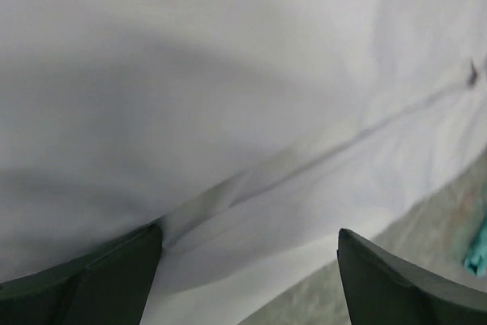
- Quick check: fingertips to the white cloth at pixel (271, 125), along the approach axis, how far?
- 5.4 cm
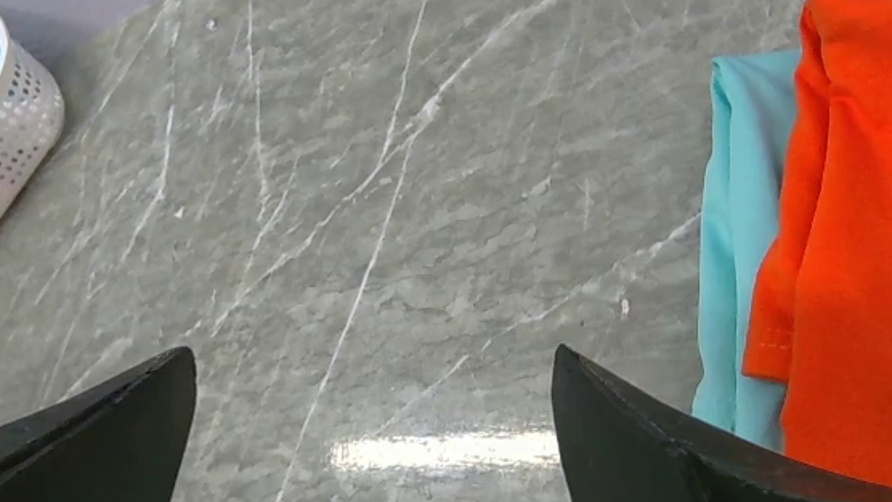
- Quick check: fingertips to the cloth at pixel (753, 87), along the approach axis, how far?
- 16.2 cm
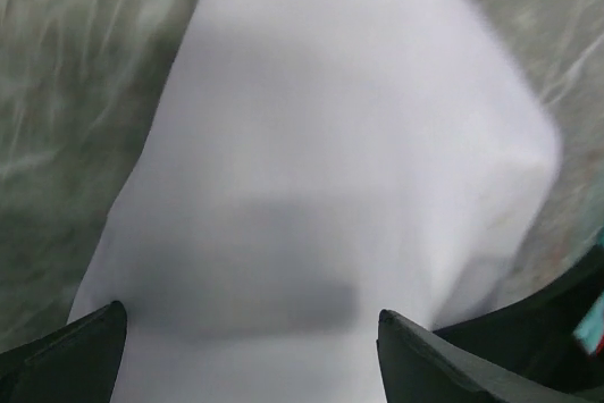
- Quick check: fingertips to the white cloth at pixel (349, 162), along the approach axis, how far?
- 6.5 cm
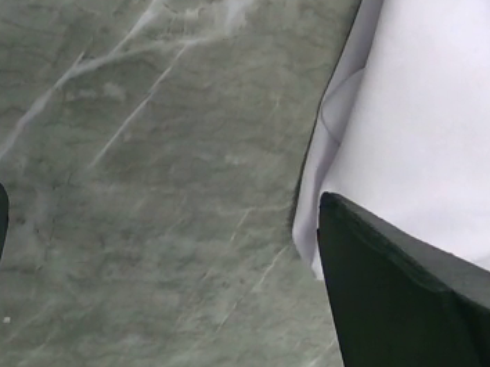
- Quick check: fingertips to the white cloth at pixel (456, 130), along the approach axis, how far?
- 6.4 cm
